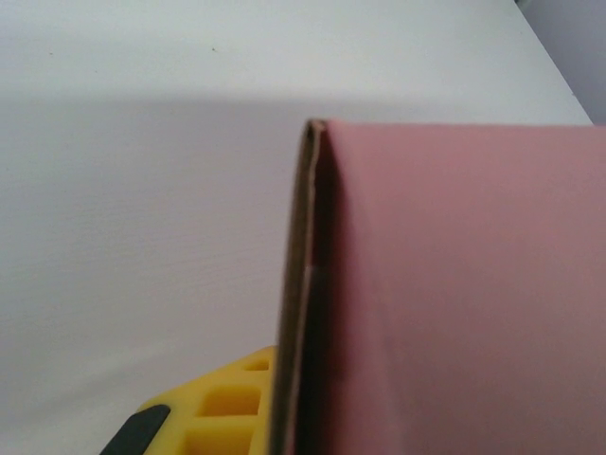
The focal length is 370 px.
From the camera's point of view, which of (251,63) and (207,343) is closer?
(207,343)

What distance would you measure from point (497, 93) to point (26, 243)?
47.3 centimetres

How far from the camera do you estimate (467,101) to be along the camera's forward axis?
39.3 centimetres

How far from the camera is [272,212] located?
23.2 cm

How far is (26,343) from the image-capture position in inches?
6.06

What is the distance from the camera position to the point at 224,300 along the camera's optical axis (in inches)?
7.77

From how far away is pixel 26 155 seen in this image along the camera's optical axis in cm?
18.3

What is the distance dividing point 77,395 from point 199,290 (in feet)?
0.22

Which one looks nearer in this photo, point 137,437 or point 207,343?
point 137,437

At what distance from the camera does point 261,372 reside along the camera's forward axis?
75 millimetres

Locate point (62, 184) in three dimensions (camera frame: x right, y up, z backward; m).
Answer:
(-0.119, 0.022, -0.185)

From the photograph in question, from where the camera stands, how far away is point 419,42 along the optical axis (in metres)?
0.40

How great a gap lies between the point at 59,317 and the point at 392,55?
13.90 inches

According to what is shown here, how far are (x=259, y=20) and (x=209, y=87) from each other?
0.09 m

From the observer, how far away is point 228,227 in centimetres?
21.5

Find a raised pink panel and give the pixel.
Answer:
(454, 284)

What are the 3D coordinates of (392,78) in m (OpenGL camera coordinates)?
(0.088, 0.141, -0.350)

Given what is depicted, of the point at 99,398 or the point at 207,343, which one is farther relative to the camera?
the point at 207,343
